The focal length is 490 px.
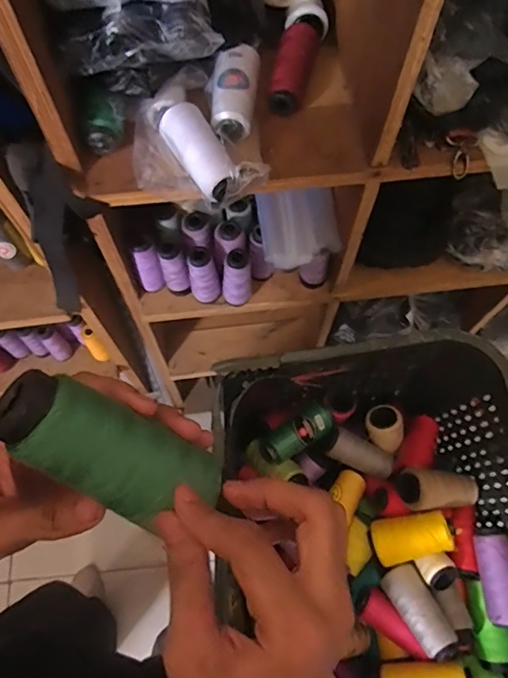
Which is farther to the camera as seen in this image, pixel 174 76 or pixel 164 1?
pixel 174 76

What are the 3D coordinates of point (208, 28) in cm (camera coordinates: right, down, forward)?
(-4.2, -28.6, 45.0)

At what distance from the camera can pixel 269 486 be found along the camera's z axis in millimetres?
221

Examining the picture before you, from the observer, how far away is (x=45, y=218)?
1.883 feet

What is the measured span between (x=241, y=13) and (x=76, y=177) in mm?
241

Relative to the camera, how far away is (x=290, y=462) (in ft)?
2.343

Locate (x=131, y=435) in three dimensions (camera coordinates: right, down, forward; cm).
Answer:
(-5.4, 4.3, 21.6)

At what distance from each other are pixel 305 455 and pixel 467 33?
0.559 meters

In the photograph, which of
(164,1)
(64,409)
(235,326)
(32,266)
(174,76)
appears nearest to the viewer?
(64,409)

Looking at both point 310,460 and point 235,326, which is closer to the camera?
point 310,460

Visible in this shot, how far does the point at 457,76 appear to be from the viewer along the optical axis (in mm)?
483

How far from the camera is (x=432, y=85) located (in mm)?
481

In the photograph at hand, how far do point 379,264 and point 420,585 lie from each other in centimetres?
46.3

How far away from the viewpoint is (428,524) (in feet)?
2.090

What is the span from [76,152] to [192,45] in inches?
6.48

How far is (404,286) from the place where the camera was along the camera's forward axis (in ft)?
2.694

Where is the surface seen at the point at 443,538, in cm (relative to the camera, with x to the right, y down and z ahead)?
(24.4, 25.7, 62.8)

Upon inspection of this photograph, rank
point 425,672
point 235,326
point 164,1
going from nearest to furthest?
1. point 164,1
2. point 425,672
3. point 235,326

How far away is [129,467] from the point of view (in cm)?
21.3

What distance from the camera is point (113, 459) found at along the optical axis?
209 millimetres

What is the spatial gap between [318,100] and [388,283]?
1.101 ft

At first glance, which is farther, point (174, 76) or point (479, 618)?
point (479, 618)

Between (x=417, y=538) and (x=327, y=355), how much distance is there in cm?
26.8
